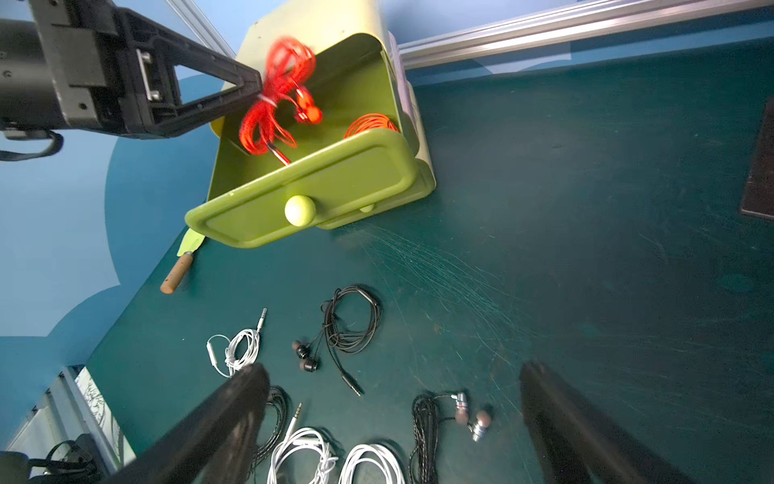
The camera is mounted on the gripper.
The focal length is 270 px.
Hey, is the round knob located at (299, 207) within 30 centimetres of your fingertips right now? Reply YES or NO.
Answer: YES
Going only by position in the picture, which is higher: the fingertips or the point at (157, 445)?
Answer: the fingertips
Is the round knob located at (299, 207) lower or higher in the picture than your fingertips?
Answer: higher
